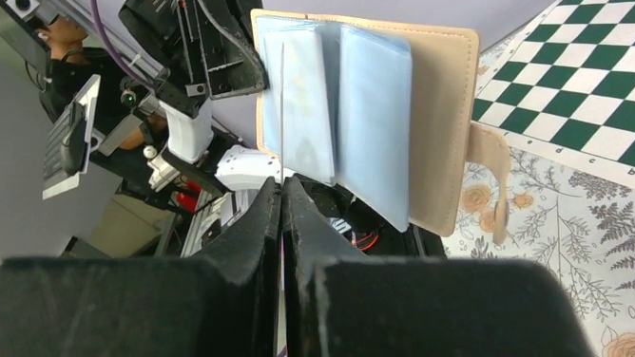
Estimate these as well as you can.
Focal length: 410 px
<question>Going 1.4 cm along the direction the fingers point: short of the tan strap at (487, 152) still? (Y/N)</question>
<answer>Y</answer>
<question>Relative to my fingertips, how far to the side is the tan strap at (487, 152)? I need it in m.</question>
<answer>right 0.091 m</answer>
